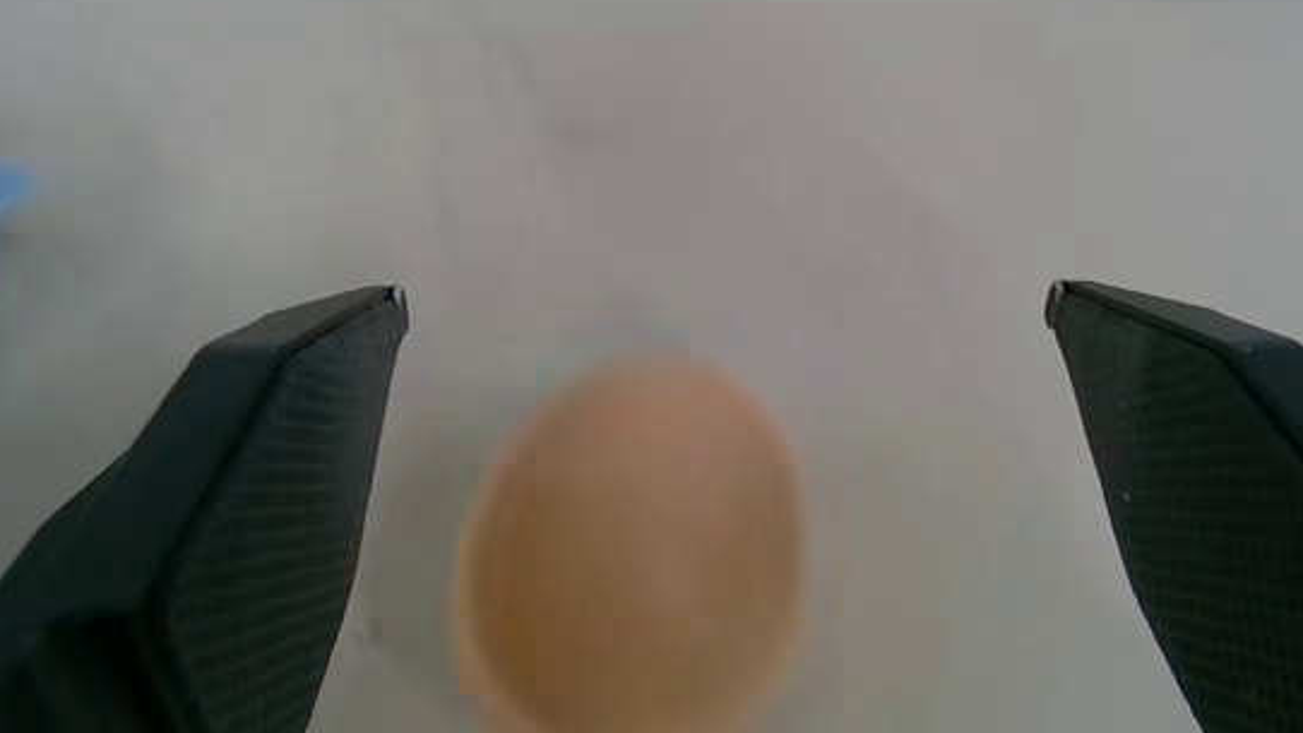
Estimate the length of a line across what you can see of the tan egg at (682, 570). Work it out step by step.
Real size ≈ 4.3 cm
Endpoints: (457, 570), (804, 570)
Size in pixels = 804 - 457 = 347 px
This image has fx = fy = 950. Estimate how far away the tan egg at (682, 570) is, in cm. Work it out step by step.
Depth = focal length × real size / size in pixels = 950 × 4.3 / 347 = 11.8 cm
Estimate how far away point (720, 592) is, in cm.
11.7
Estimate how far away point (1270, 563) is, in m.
0.066
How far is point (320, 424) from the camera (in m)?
0.078
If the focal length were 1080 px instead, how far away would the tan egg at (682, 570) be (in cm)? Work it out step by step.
Depth = focal length × real size / size in pixels = 1080 × 4.3 / 347 = 13.4 cm
